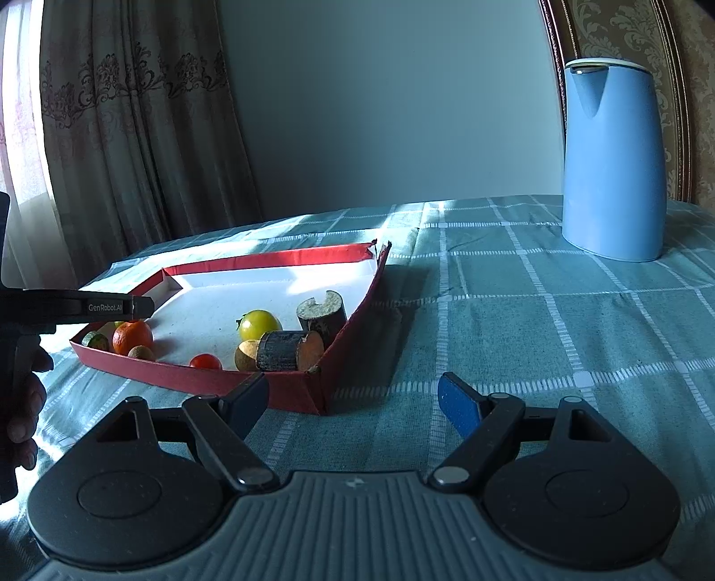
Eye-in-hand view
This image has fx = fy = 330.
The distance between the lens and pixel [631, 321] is 8 inches.
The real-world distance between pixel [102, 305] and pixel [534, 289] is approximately 13 inches.
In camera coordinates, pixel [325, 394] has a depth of 8 inches.
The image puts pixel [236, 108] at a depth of 48 inches.
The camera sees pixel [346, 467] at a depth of 6 inches.
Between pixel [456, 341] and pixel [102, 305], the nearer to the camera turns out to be pixel [102, 305].
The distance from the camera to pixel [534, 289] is 11 inches.
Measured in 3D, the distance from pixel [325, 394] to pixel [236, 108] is 57 inches.
